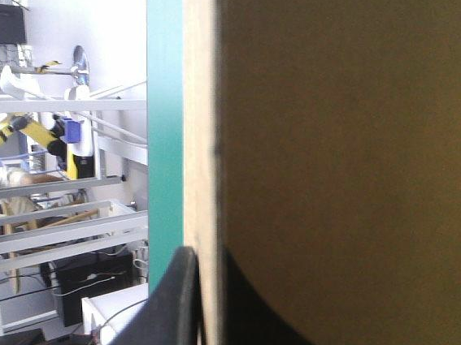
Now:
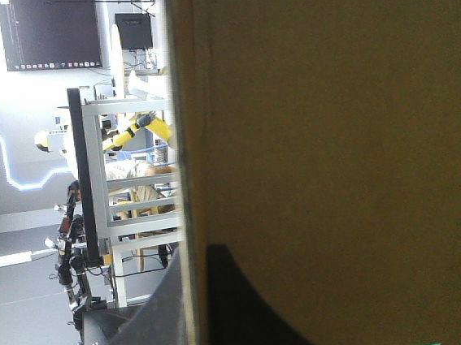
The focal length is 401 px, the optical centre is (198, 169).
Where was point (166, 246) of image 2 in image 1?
[49, 264]
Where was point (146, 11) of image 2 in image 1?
[19, 4]
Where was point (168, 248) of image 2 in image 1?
[52, 266]
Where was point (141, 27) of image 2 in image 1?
[12, 20]
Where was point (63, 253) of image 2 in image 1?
out of view
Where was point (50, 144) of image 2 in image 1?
out of view
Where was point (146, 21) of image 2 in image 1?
[19, 14]
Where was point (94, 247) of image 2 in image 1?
out of view
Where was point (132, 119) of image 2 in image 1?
[5, 121]
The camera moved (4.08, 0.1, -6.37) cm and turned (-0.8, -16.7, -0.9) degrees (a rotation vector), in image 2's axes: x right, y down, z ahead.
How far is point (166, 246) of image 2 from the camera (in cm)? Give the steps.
Match in image 1: (49, 264)
Lens distortion: small
With the camera's turn undone = (49, 264) rotated by (0.8, 16.7, 0.9) degrees = (171, 251)
Parallax in x = 171 − 166 = 5 px, too small to triangulate
Depth by eye ≈ 246.0 cm
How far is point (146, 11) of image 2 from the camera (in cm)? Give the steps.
Match in image 1: (19, 4)
Lens distortion: small
With the camera's turn undone = (19, 4) rotated by (0.8, 16.7, 0.9) degrees = (148, 9)
Parallax in x = 148 − 146 = 2 px, too small to triangulate
Depth by eye ≈ 520.8 cm
